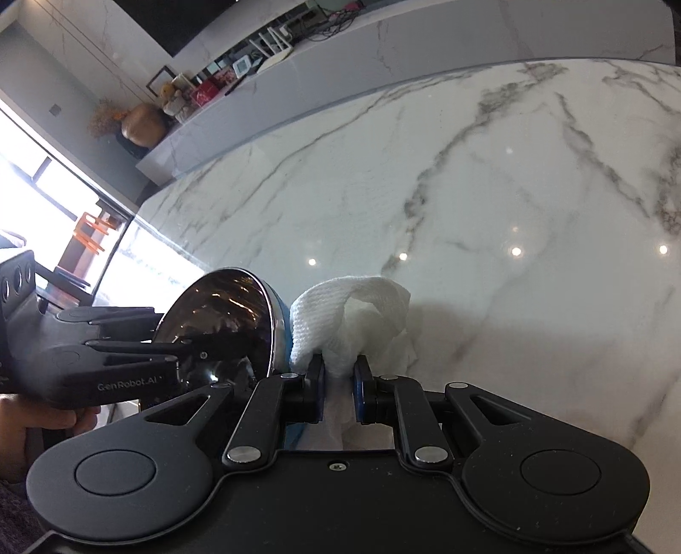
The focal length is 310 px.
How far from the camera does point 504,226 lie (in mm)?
189

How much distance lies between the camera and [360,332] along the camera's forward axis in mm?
124

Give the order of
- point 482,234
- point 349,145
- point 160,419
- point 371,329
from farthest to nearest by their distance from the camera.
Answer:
point 349,145 → point 482,234 → point 371,329 → point 160,419

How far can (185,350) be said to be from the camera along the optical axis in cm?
17.7

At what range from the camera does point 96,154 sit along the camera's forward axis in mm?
1903

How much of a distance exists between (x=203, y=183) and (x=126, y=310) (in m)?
0.371

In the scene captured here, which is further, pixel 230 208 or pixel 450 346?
pixel 230 208

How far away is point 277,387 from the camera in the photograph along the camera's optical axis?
86 millimetres

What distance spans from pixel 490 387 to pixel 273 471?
0.137 meters

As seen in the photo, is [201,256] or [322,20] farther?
[322,20]

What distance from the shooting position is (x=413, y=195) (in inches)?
9.53

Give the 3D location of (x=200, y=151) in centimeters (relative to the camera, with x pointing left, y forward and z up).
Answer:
(92.3, 185.2, 90.0)

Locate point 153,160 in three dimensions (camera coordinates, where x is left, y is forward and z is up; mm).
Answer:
(1431, 2032, 979)

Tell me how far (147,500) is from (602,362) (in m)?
0.189

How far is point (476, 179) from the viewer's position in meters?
0.217

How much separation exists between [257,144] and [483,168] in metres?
0.374

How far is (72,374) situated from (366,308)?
14.7 centimetres

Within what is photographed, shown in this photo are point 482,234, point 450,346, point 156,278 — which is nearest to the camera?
point 450,346

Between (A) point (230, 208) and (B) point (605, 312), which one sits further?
(A) point (230, 208)

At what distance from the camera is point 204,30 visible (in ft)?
4.046

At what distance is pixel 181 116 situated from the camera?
1722 millimetres

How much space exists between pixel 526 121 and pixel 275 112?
1.545 m

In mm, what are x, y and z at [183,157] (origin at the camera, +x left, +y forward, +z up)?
(1099, 1935, 915)
